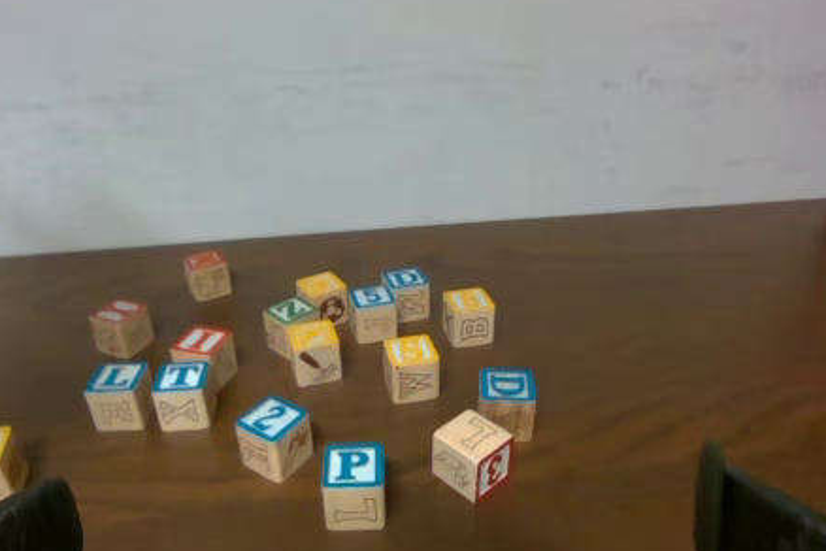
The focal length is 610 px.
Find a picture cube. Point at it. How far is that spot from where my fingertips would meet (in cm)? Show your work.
Where the fingertips would meet: at (381, 535), depth: about 9.5 cm
Picture cube: at (272, 427), depth: about 32.5 cm
Forward = object depth - fingertip depth = 32.5 - 9.5 = 23.0 cm
Right of the fingertips: about -5.8 cm
Down from the fingertips: about 2.7 cm
Distance = sqrt(forward^2 + right^2 + down^2) = sqrt(23.0^2 + (-5.8)^2 + 2.7^2) = 23.9 cm
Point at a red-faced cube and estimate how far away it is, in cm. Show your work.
Pixel: (206, 344)
Edges: (185, 334), (236, 369)
Span in the image = sqrt((236 - 185)^2 + (369 - 334)^2) = 62 px
Physical span: about 4.1 cm
Distance from the camera = focal length * physical span / span in the image = 610 * 4.1 / 62 = 40.3 cm
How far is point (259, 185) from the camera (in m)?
0.592
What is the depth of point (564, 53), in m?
0.564
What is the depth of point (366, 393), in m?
0.397
